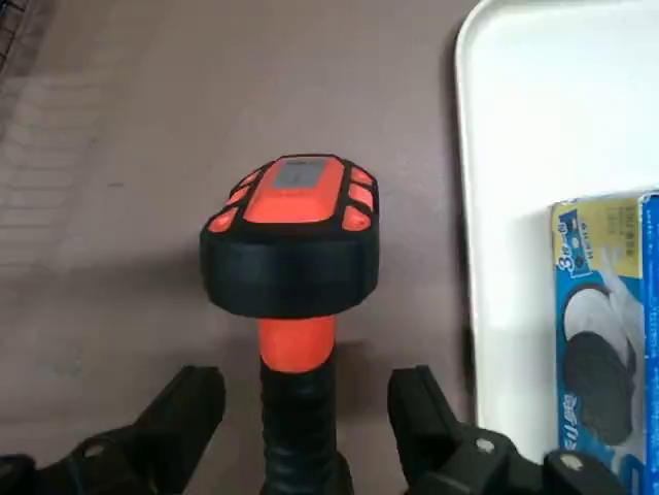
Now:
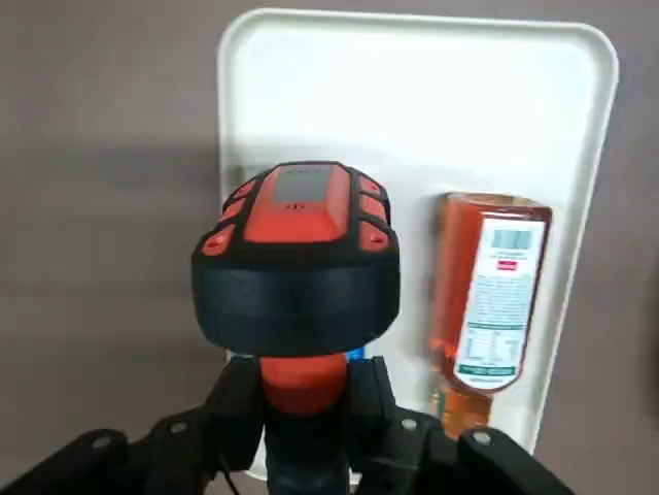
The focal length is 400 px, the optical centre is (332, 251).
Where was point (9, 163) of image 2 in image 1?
[171, 229]
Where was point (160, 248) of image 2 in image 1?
[368, 320]
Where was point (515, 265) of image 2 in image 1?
out of view
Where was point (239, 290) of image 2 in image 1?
on the gripper
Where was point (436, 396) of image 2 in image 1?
out of view
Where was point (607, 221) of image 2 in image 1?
out of view
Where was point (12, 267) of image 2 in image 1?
[165, 369]
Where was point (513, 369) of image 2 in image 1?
out of view
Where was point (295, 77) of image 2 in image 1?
[544, 71]
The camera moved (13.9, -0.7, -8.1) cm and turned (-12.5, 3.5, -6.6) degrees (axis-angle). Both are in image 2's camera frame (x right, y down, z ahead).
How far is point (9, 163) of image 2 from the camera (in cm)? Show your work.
Match in image 1: (171, 229)
Lens distortion: small
With the camera's turn undone = (171, 229) rotated by (12.5, -3.5, 6.6) degrees = (143, 116)
Disparity in x = 143 - 9 = 134 px
Pixels from centre = 143 - 332 = -189 px
Depth = (focal length * move right - pixels from centre * move ahead) / disparity = (400 * 13.9 - (-189) * (-8.1)) / 134 = (5560 - 1530.9) / 134 = 4029.1 / 134 = 30.1 cm
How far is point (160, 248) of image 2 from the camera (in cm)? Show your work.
Match in image 1: (368, 320)
Lens distortion: small
With the camera's turn undone = (368, 320) rotated by (12.5, -3.5, 6.6) degrees = (340, 234)
Disparity in x = 340 - 160 = 180 px
Pixels from centre = 340 - 332 = 8 px
Depth = (focal length * move right - pixels from centre * move ahead) / disparity = (400 * 13.9 - 8 * (-8.1)) / 180 = (5560 - (-64.8)) / 180 = 5624.8 / 180 = 31.2 cm
